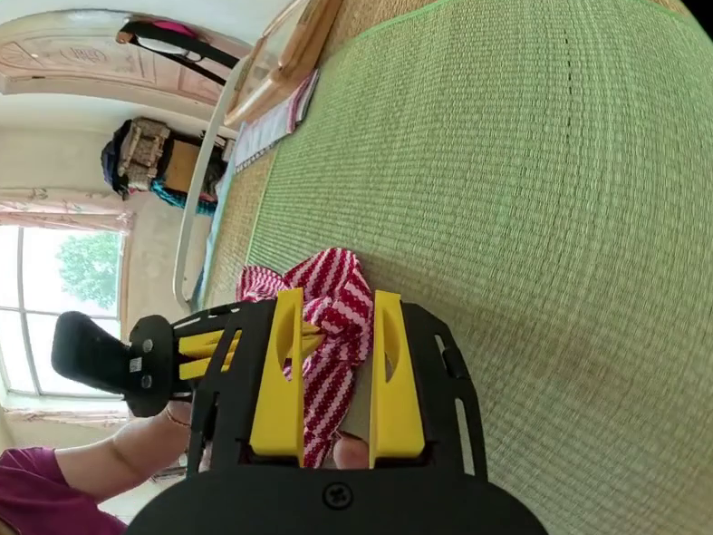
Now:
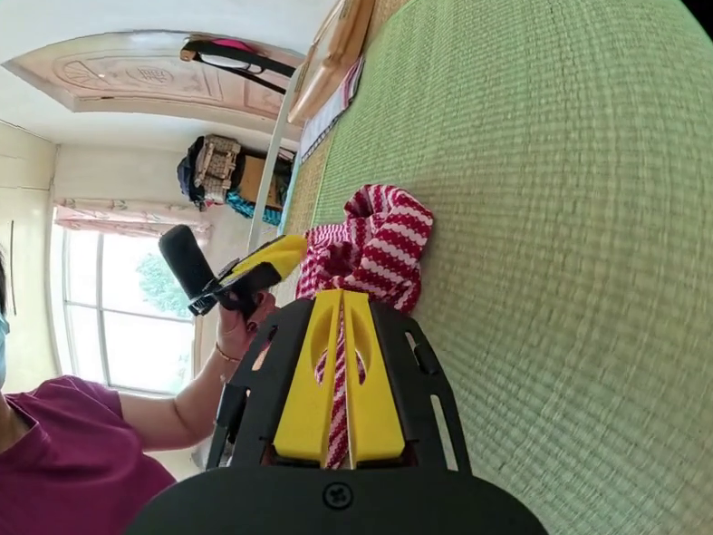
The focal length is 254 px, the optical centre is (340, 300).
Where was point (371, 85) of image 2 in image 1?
[325, 114]
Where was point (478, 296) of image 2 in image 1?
hidden
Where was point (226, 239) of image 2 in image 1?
[149, 228]
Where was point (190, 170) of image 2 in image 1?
[114, 157]
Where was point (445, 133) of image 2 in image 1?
[407, 230]
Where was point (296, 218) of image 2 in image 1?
[229, 238]
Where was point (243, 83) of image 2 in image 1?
[179, 69]
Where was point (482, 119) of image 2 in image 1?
[451, 234]
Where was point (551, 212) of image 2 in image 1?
[495, 365]
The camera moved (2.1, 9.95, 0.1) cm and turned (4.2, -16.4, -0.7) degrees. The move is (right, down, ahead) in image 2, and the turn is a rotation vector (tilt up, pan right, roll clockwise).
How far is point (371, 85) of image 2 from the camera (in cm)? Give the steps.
In image 1: (325, 114)
Lens distortion: too large to triangulate
Estimated depth ≈ 31.7 cm
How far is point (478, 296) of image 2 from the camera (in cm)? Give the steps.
In image 1: hidden, so can't triangulate
Estimated depth ≈ 14.9 cm
